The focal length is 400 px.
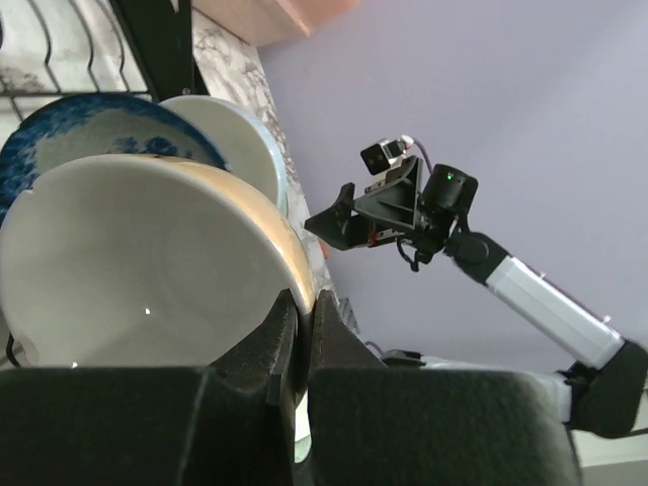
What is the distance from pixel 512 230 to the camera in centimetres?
78.7

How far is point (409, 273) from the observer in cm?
86.3

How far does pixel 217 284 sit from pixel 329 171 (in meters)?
0.687

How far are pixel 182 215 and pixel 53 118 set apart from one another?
3.53 inches

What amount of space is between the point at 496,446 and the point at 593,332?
1.949ft

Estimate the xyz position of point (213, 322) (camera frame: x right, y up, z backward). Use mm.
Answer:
(-49, -32, -171)

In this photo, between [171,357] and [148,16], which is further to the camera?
[148,16]

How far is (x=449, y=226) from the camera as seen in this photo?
22.09 inches

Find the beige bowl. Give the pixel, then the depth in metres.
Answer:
(142,273), 0.162 metres

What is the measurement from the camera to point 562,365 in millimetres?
838

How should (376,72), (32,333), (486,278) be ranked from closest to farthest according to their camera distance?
1. (32,333)
2. (486,278)
3. (376,72)

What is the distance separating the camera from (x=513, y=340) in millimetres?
846

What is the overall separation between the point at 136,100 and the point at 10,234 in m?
0.082

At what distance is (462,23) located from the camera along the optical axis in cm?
71.9

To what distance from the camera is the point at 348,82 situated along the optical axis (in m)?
0.781

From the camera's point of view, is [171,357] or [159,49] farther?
[159,49]

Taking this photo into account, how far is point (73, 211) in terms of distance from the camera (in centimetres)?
13.2

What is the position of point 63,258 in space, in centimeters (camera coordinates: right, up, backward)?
(-9.5, -0.4, -14.1)
